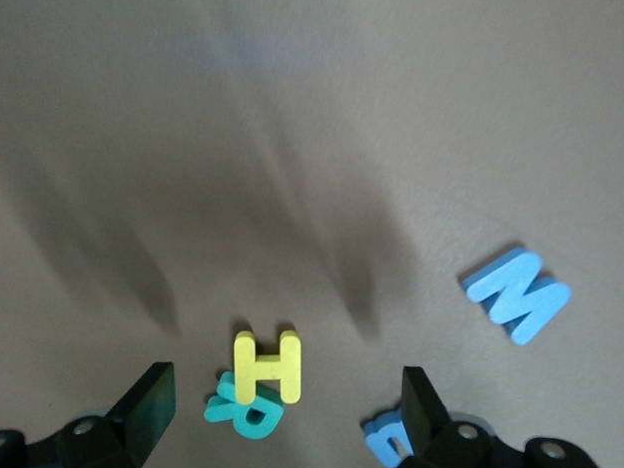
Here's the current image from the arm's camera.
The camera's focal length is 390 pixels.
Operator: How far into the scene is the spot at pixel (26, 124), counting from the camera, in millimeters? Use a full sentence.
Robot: The camera sees the spot at pixel (26, 124) at a depth of 158 millimeters.
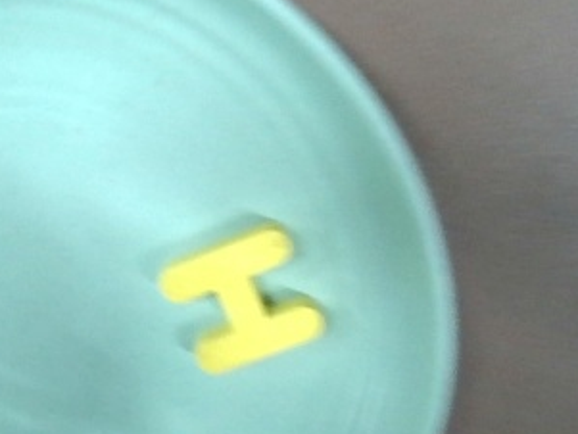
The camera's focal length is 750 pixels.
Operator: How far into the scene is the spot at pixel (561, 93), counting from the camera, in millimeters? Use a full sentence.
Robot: The camera sees the spot at pixel (561, 93) at a depth of 174 millimeters.
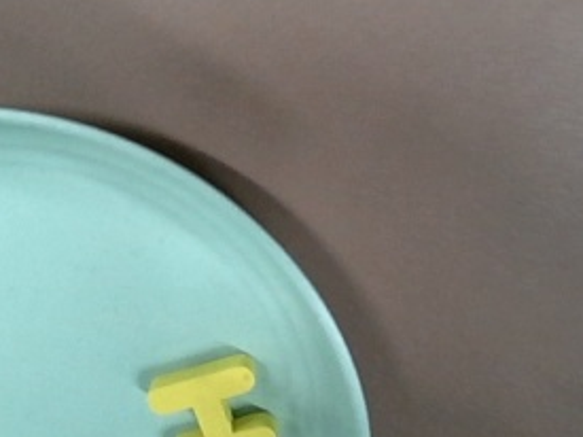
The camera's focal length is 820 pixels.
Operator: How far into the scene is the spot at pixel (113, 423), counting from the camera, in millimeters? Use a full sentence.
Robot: The camera sees the spot at pixel (113, 423) at a depth of 247 millimeters.
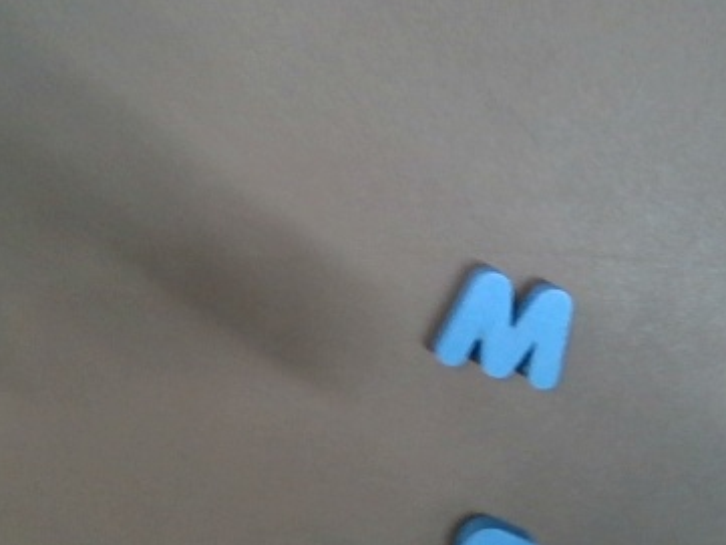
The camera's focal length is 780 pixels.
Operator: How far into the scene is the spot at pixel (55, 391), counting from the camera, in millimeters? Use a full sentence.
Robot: The camera sees the spot at pixel (55, 391) at a depth of 236 millimeters.
